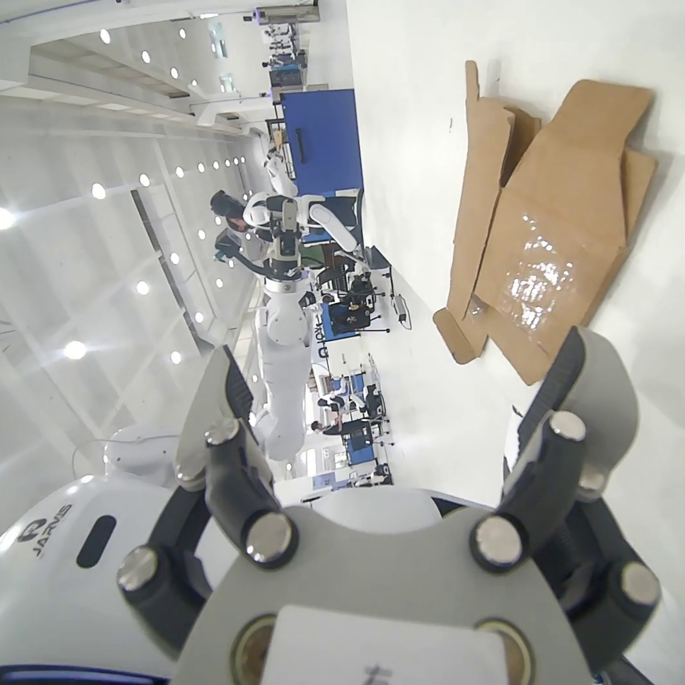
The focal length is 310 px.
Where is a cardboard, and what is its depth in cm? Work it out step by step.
Position in the image: (541, 246)
Edges: (527, 382), (562, 103)
Apparent size = √((562 - 527)² + (382 - 103)²) = 281 px
Physical size ≈ 16.3 cm
Depth = focal length × physical size / apparent size = 310 × 16.3 / 281 = 18.0 cm
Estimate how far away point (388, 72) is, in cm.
40.4
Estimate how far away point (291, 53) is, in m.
4.982
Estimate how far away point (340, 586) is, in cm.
5.2
